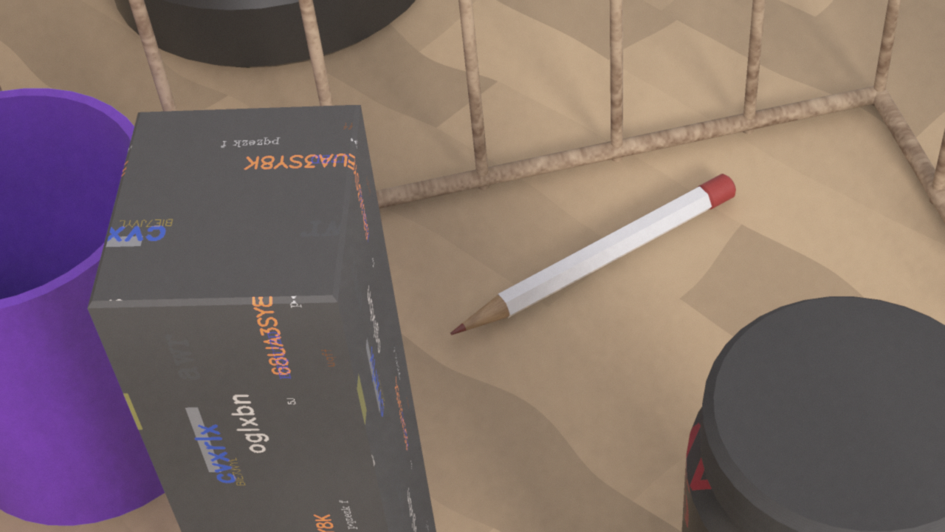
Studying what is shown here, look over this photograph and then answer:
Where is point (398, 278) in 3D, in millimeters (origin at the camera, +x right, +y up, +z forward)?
(-24, -4, 491)

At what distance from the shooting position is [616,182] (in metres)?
0.512

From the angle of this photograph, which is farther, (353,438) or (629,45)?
(629,45)

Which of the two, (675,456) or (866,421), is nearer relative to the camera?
(866,421)

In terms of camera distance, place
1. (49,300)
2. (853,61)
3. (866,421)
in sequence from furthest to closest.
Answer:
1. (853,61)
2. (49,300)
3. (866,421)

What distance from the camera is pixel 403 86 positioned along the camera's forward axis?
0.552 meters

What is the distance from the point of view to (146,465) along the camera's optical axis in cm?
42.9

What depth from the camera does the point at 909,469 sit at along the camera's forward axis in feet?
0.879

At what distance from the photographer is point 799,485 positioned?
0.267 metres

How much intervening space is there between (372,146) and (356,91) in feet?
0.100

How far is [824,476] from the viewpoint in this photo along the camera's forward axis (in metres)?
0.268

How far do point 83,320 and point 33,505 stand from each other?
80 millimetres

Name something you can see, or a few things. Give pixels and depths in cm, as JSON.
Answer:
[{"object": "pencil", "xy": [602, 252], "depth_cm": 48.0}]

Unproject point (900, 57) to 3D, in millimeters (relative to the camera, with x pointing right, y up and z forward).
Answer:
(154, 75, 542)

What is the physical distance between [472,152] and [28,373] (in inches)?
7.66

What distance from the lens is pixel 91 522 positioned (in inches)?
17.18

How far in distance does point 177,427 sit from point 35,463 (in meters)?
0.169

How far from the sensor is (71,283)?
37.0 centimetres
